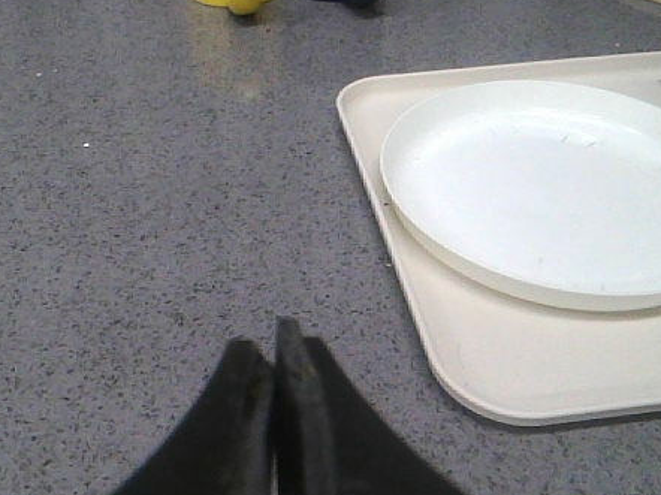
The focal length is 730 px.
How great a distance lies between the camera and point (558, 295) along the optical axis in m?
0.335

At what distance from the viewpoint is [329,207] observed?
0.396 metres

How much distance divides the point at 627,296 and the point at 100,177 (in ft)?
0.907

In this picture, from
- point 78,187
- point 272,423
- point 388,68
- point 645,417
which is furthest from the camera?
point 388,68

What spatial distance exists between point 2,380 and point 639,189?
0.332m

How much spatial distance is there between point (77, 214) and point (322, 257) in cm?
13.4

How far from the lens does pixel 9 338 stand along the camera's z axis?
1.038ft

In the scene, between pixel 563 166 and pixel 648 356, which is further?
pixel 563 166

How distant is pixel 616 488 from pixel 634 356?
0.216ft

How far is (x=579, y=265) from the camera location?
0.362 metres

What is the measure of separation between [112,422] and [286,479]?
7.90 inches

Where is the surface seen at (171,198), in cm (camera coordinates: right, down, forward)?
(-8.7, -2.7, 39.6)

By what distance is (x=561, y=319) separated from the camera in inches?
13.29

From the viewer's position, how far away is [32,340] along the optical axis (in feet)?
1.040

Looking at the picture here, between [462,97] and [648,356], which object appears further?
[462,97]

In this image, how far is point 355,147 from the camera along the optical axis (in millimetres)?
416

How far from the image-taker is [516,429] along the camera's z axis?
29.4 centimetres

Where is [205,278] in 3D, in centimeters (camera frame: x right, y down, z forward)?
(-6.0, 1.5, 34.9)

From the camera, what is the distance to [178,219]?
383 millimetres

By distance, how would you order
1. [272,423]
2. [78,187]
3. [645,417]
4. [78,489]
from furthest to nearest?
[78,187] → [645,417] → [78,489] → [272,423]

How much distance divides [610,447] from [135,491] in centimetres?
25.4

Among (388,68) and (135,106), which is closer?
(135,106)

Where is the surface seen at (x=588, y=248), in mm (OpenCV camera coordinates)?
(125, 0, 371)
